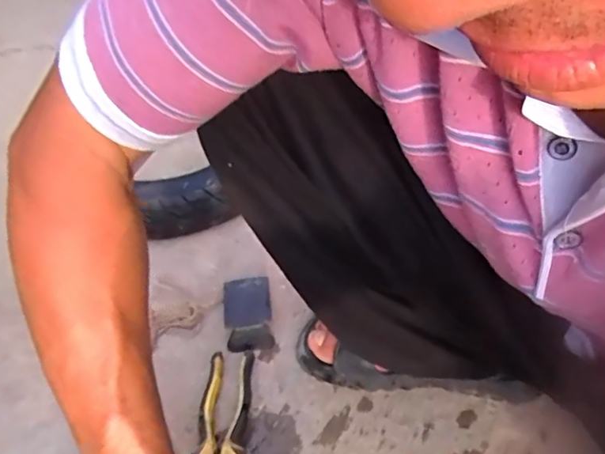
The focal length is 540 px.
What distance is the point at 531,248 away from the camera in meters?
0.260

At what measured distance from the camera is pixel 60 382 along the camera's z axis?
31.5 cm

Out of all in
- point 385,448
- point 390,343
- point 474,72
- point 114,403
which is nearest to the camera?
point 474,72

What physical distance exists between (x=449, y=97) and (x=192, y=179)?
0.621 m

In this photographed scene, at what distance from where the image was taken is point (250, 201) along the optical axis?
404mm

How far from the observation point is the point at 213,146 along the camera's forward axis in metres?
0.358

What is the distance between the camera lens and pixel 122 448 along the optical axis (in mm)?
301

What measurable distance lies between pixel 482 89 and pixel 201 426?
1.624 ft

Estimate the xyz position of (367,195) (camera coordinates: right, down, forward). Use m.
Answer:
(0.043, -0.021, 0.352)

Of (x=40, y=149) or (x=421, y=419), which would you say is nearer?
(x=40, y=149)

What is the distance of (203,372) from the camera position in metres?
0.649

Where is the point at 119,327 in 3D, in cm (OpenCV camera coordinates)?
(-10.7, 5.9, 32.2)

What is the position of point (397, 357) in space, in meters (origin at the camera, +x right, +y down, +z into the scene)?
(0.092, 0.127, 0.515)

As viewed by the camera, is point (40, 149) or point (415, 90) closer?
point (415, 90)

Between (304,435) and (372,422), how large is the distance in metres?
0.075

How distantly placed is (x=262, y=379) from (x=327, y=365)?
0.084 meters

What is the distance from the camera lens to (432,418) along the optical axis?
0.586 meters

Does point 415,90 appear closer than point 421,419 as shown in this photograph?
Yes

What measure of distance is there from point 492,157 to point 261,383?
0.469 metres

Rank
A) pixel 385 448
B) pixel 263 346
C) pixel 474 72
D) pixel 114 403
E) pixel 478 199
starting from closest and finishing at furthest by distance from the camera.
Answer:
pixel 474 72 < pixel 478 199 < pixel 114 403 < pixel 385 448 < pixel 263 346

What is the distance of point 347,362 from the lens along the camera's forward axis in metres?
0.611

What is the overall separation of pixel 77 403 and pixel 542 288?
0.263 m

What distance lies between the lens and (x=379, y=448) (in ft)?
1.866
